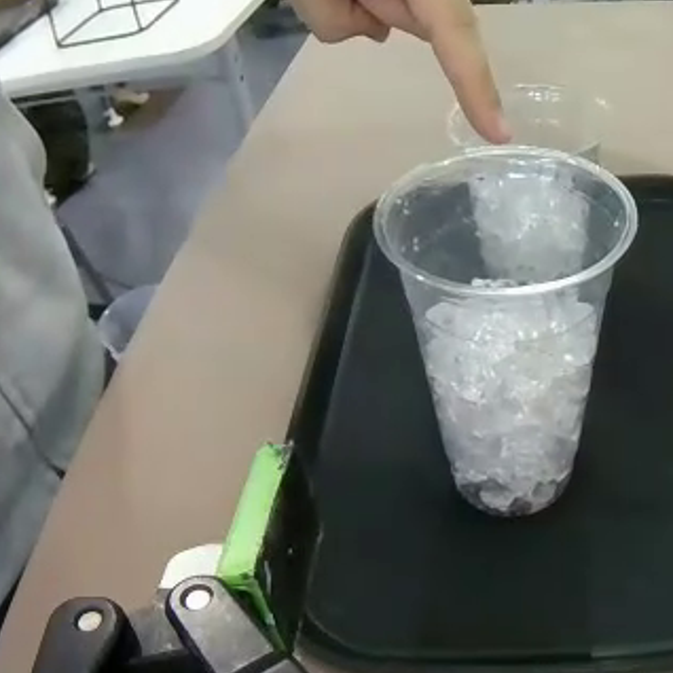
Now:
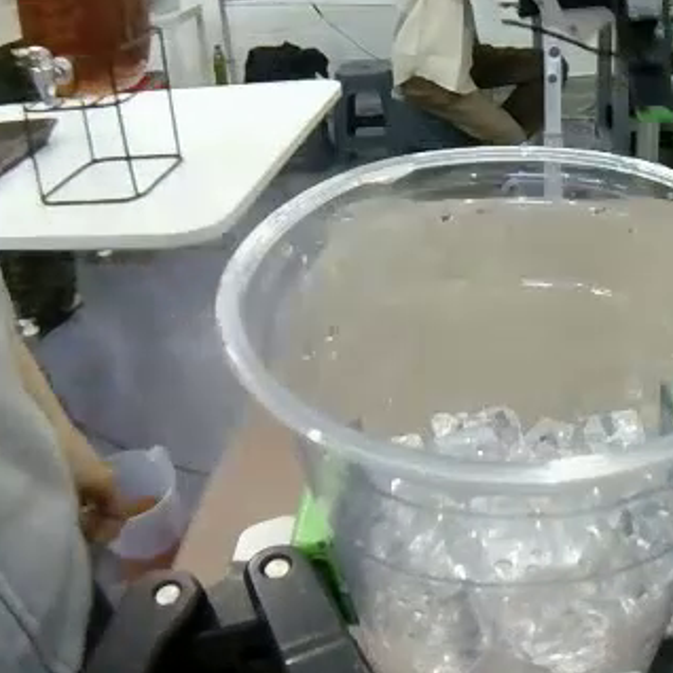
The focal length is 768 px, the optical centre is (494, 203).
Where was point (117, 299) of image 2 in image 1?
[126, 164]
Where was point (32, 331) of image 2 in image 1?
[53, 199]
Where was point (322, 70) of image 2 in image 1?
out of view
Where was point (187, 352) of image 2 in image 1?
[200, 202]
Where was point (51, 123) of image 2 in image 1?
out of view
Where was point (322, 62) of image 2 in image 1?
out of view
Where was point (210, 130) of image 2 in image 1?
out of view
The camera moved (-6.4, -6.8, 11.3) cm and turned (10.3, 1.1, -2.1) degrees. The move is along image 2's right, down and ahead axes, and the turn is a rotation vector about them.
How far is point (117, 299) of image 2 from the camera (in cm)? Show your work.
Same point in image 1: (126, 164)
Lens distortion: too large to triangulate
Estimated depth ≈ 229.7 cm
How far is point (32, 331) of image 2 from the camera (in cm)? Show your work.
Same point in image 1: (53, 199)
Lens distortion: too large to triangulate
Estimated depth ≈ 211.0 cm
